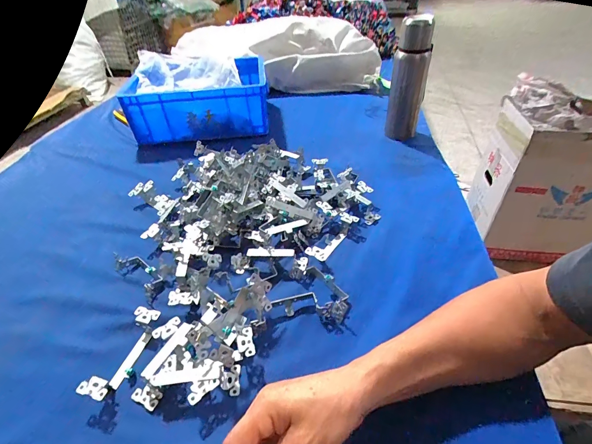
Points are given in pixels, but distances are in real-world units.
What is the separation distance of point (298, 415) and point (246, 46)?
3.055 ft

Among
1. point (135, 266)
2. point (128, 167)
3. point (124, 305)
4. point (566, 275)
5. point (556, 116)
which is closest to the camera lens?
point (566, 275)

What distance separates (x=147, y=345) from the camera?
39.4 cm

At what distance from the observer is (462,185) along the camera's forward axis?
66.91 inches

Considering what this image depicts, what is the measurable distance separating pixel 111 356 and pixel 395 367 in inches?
13.24

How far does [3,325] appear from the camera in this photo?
1.392ft

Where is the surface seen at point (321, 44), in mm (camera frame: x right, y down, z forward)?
(74, -517, 904)

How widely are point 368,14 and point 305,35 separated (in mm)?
700

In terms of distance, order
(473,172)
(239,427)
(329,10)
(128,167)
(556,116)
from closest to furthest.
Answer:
(239,427) < (128,167) < (556,116) < (329,10) < (473,172)

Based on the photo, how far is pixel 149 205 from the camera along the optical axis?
0.594m

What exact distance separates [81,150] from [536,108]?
1.391 m

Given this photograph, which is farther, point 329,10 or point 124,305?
point 329,10

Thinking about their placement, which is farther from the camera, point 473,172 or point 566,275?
point 473,172

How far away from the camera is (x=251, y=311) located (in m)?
0.396

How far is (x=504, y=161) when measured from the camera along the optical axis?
3.307 ft

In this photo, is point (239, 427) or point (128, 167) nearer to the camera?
point (239, 427)

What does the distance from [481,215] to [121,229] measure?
4.018 feet

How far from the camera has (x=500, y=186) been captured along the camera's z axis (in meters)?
1.077

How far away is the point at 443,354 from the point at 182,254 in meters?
0.364

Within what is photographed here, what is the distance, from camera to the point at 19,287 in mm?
477

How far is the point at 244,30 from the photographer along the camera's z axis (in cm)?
92.5

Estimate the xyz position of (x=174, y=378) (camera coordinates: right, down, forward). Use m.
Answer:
(-0.130, 0.167, 0.333)

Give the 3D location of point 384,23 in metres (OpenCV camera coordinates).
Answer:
(0.408, -0.918, 1.439)
